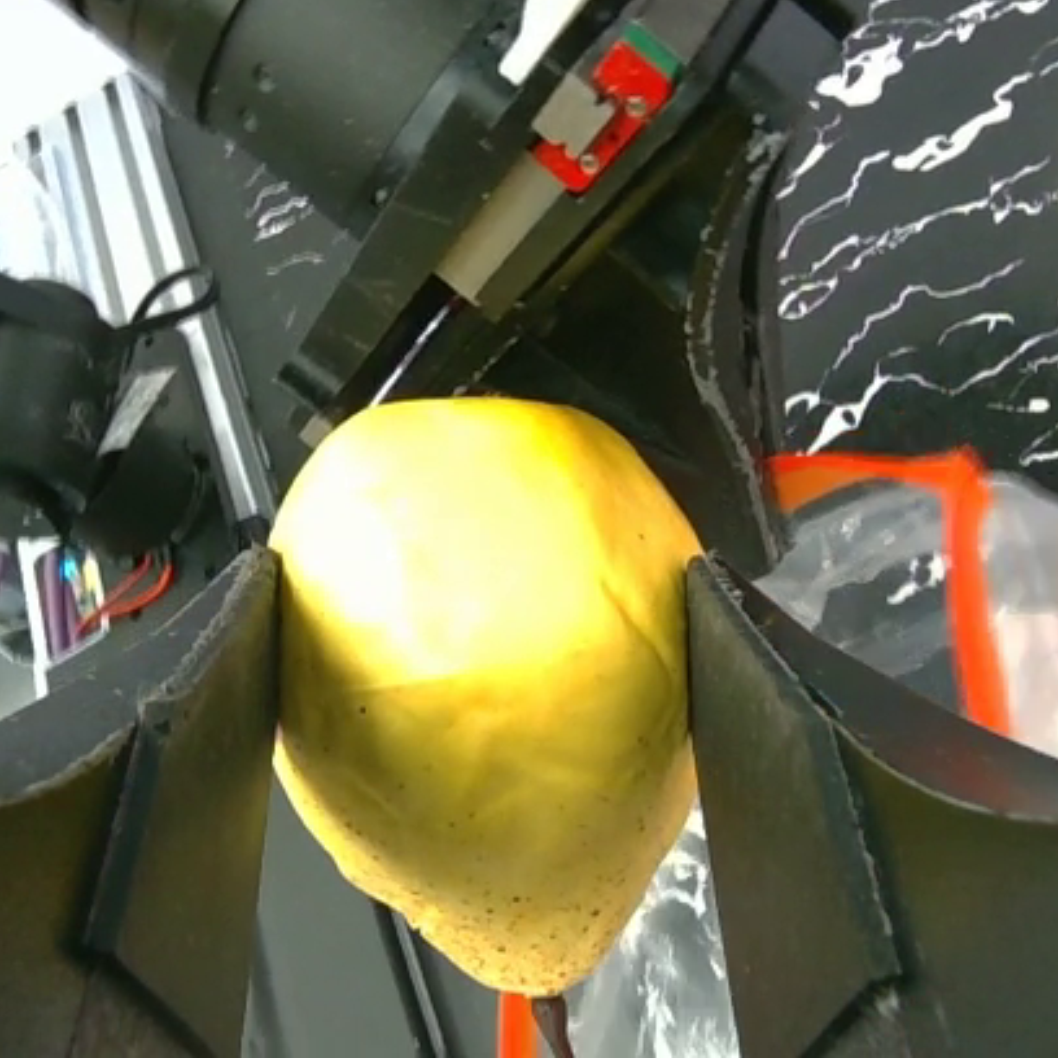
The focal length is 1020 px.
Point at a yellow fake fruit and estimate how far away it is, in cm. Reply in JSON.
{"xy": [486, 748], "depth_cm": 12.5}
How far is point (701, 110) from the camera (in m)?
0.121
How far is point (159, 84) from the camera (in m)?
0.156
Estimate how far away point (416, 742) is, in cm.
12.5
